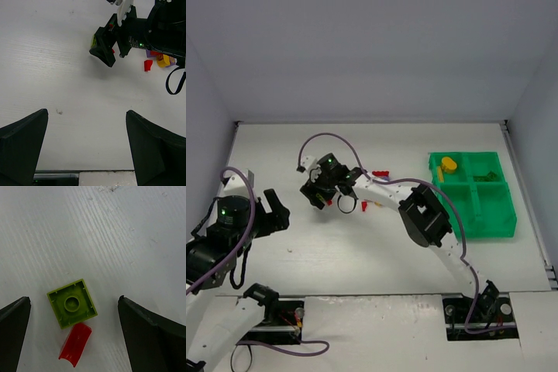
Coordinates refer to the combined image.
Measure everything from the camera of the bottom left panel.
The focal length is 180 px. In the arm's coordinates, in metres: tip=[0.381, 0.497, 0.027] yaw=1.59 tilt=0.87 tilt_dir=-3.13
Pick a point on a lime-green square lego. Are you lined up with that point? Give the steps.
Lime-green square lego: at (71, 308)
Going straight down, the gripper lands at: (73, 300)
Error right in the image ≈ -0.001 m
Error up in the image ≈ -0.006 m
Image right, in the arm's axes = (cos(yaw), sin(yaw)) = (cos(1.59), sin(1.59)) = (-0.019, 1.000)
Image up, in the arm's axes = (-sin(yaw), cos(yaw)) = (-1.000, -0.019)
Move = error right × image right + error up × image up = -0.001 × (-0.019, 1.000) + (-0.006) × (-1.000, -0.019) = (0.006, -0.001) m
Goal = tip + move = (0.381, 0.497) + (0.006, -0.001) = (0.387, 0.496) m
Length of the move = √(0.006² + (-0.001)²) = 0.006 m
Lined up (within 0.02 m)? 0.006 < 0.02, so yes
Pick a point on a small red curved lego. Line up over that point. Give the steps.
Small red curved lego: at (74, 343)
Going straight down, the gripper lands at: (73, 300)
Error right in the image ≈ 0.001 m
Error up in the image ≈ -0.037 m
Image right, in the arm's axes = (cos(yaw), sin(yaw)) = (cos(1.59), sin(1.59)) = (-0.019, 1.000)
Image up, in the arm's axes = (-sin(yaw), cos(yaw)) = (-1.000, -0.019)
Move = error right × image right + error up × image up = 0.001 × (-0.019, 1.000) + (-0.037) × (-1.000, -0.019) = (0.037, 0.002) m
Goal = tip + move = (0.381, 0.497) + (0.037, 0.002) = (0.418, 0.499) m
Length of the move = √(0.037² + 0.002²) = 0.037 m
Lined up before moving (within 0.02 m)? 0.037 ≥ 0.02, so no
